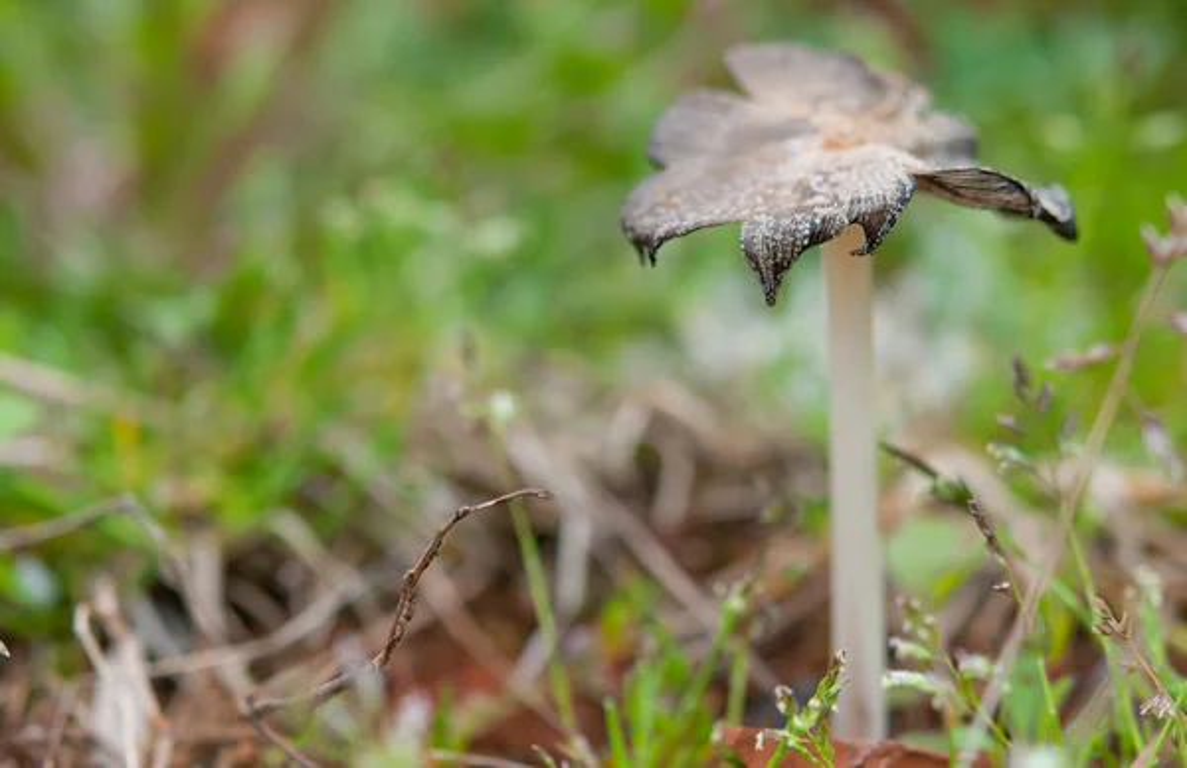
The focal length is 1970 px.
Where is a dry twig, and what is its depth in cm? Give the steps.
Location: (392, 632)
Endpoints: (270, 739), (523, 489)
Size in pixels = sqrt((523 - 270)**2 + (739 - 489)**2) = 356 px
Actual size ~ 4.1 cm
Distance from the camera = focal length * actual size / size in pixels = 1970 * 4.1 / 356 = 22.7 cm
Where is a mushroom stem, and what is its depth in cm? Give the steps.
Location: (855, 491)
Endpoints: (847, 230), (863, 737)
Size in pixels = sqrt((863 - 847)**2 + (737 - 230)**2) = 507 px
Actual size ~ 6.3 cm
Distance from the camera = focal length * actual size / size in pixels = 1970 * 6.3 / 507 = 24.5 cm
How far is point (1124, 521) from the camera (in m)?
0.30
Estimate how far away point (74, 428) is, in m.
0.32
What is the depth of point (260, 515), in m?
0.30
